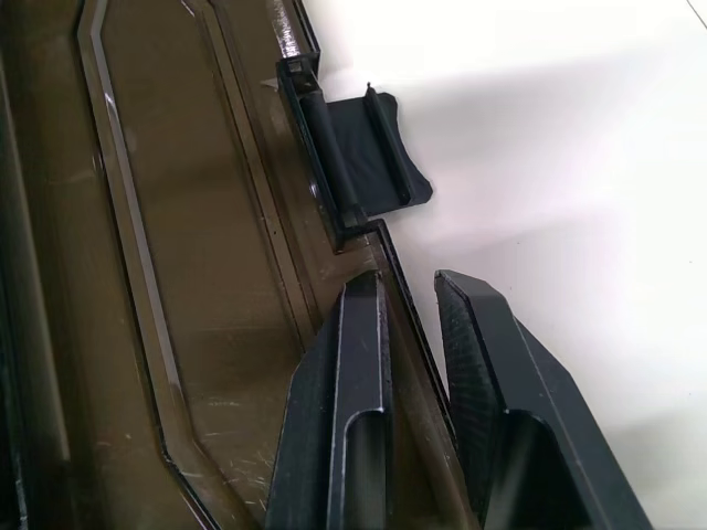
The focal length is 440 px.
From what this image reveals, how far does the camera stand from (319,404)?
0.062 meters

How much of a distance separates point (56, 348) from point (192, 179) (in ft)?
0.159

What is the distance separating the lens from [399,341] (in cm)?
9.6

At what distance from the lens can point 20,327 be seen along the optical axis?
0.095 metres

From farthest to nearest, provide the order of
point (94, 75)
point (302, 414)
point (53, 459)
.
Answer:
point (94, 75) > point (53, 459) > point (302, 414)

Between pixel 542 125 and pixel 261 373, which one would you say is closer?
pixel 261 373

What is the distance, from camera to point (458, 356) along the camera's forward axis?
2.99 inches

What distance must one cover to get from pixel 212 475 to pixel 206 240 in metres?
0.052

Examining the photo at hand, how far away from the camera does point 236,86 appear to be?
116 millimetres

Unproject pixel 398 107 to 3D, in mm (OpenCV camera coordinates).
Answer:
(14, -45, 125)

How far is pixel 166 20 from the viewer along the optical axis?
12.2cm

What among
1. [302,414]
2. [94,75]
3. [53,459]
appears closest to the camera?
[302,414]

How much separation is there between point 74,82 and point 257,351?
0.085 m

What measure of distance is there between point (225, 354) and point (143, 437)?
0.076 ft

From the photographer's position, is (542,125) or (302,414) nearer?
(302,414)

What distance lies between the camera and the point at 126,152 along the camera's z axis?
0.354 ft

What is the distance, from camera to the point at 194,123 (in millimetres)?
112

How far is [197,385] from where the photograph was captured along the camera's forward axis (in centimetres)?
9.4

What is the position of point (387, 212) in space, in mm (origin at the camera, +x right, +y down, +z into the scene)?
(9, -13, 104)

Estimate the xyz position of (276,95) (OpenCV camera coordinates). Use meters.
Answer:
(-0.019, -0.045, 0.116)

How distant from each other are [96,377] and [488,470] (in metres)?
0.080

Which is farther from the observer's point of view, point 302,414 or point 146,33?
point 146,33

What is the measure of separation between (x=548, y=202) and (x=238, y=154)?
85mm
